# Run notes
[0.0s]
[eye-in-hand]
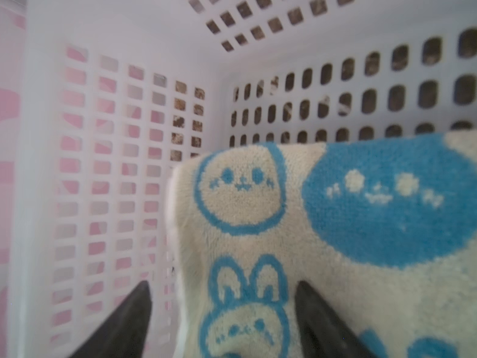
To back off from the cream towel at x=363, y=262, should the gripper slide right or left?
Left
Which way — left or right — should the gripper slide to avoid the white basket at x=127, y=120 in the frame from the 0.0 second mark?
Right
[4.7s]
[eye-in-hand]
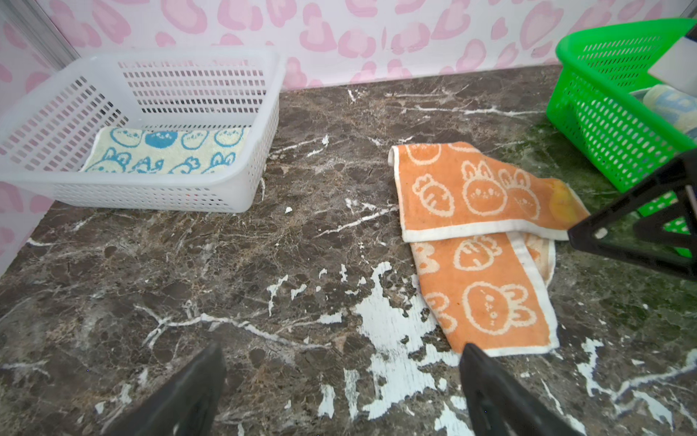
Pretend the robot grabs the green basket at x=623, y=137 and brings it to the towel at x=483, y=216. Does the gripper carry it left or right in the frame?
Left
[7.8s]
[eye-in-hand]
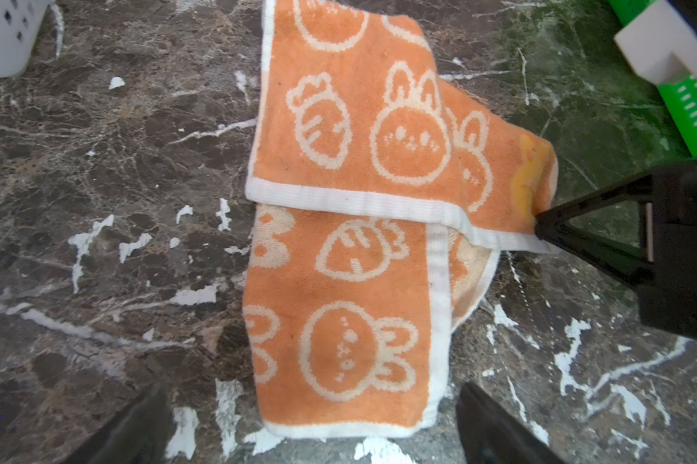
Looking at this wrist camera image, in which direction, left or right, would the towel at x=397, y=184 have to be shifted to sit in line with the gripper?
Left
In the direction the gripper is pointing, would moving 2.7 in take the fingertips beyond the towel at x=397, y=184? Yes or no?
No
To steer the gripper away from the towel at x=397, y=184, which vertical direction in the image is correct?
Down
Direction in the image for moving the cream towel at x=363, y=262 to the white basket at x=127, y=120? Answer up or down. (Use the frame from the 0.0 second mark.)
Up
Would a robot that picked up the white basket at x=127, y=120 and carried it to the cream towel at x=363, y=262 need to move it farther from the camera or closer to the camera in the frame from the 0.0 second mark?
Closer
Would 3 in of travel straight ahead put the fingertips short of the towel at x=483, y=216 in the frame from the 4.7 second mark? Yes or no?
Yes
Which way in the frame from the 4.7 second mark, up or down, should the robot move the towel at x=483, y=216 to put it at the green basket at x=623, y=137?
Up
